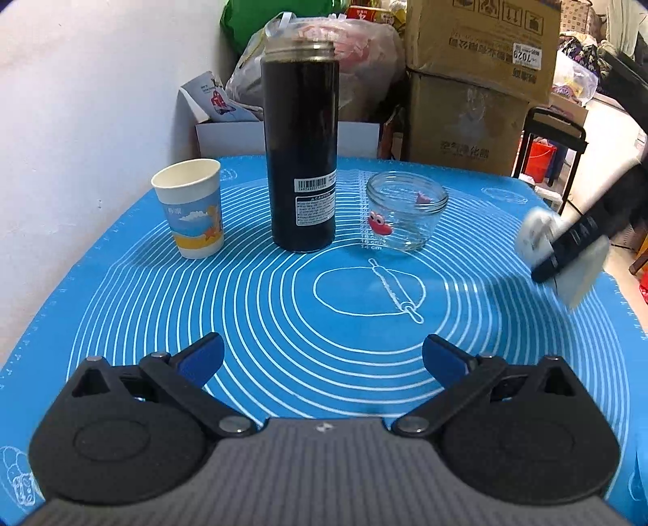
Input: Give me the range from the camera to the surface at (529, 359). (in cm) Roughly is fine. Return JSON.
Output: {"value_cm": 19}
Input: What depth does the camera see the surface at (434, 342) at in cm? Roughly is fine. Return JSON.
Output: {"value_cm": 12}
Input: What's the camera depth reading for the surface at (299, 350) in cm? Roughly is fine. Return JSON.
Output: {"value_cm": 21}
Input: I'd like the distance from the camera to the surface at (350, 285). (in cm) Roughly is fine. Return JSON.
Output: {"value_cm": 26}
